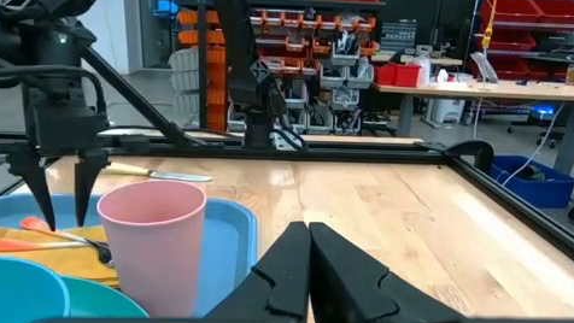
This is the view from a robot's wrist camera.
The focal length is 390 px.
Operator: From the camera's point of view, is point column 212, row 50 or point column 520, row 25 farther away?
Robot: From the camera's viewpoint, the farther of point column 520, row 25 and point column 212, row 50 is point column 520, row 25.
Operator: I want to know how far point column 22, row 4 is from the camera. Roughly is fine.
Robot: Point column 22, row 4 has a depth from the camera of 1 foot.
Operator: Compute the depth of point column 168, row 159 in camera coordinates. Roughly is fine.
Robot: Relative to the camera, point column 168, row 159 sits at a depth of 2 feet.
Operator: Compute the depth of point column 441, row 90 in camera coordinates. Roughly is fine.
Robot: Relative to the camera, point column 441, row 90 sits at a depth of 7 feet.
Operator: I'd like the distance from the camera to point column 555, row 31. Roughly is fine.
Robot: Measured from the camera, point column 555, row 31 is 12 feet away.
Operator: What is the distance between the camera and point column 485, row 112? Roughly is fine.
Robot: Measured from the camera, point column 485, row 112 is 12 feet away.
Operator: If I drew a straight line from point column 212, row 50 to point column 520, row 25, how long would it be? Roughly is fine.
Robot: The real-world distance between point column 212, row 50 and point column 520, row 25 is approximately 9 feet.
